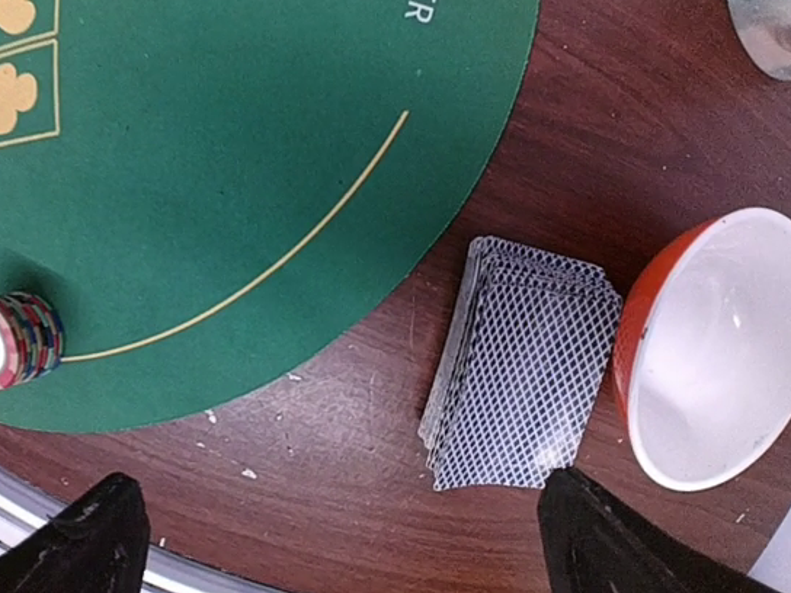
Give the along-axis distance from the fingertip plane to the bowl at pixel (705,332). It's 9.1 cm.
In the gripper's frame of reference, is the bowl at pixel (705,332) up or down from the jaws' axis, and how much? Move the gripper 2.6 cm down.
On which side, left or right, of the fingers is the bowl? That's right.
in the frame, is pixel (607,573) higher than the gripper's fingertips No.
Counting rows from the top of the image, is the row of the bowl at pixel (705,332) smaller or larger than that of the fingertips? The row number is smaller for the bowl at pixel (705,332).
